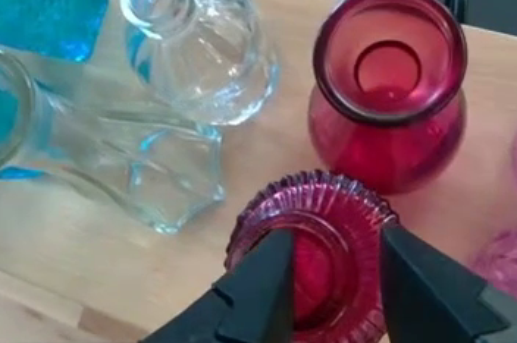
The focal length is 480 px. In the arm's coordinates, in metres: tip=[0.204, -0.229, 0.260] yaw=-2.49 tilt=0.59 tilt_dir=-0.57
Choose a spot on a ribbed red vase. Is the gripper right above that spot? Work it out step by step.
Ribbed red vase: at (312, 264)
Going straight down, the gripper lands at: (337, 244)
Offset right in the image ≈ -0.006 m
Offset up in the image ≈ -0.004 m
Image right, in the arm's axes = (cos(yaw), sin(yaw)) = (cos(-2.49), sin(-2.49)) = (-0.795, -0.606)
Image up, in the arm's axes = (-sin(yaw), cos(yaw)) = (0.606, -0.795)
Move = offset right × image right + offset up × image up = -0.006 × (-0.795, -0.606) + (-0.004) × (0.606, -0.795) = (0.002, 0.007) m
Target = tip + move = (0.204, -0.229) + (0.002, 0.007) = (0.206, -0.222) m
Distance to move = √(0.002² + 0.007²) = 0.007 m
Lined up (within 0.02 m)? 0.007 < 0.02, so yes
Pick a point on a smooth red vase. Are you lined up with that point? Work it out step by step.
Smooth red vase: at (385, 91)
Going straight down, the gripper lands at: (337, 244)
Offset right in the image ≈ 0.012 m
Offset up in the image ≈ 0.047 m
Image right, in the arm's axes = (cos(yaw), sin(yaw)) = (cos(-2.49), sin(-2.49)) = (-0.795, -0.606)
Image up, in the arm's axes = (-sin(yaw), cos(yaw)) = (0.606, -0.795)
Move = offset right × image right + offset up × image up = 0.012 × (-0.795, -0.606) + 0.047 × (0.606, -0.795) = (0.019, -0.045) m
Target = tip + move = (0.204, -0.229) + (0.019, -0.045) = (0.223, -0.274) m
Distance to move = √(0.019² + (-0.045)²) = 0.049 m
Lined up (within 0.02 m)? 0.049 ≥ 0.02, so no
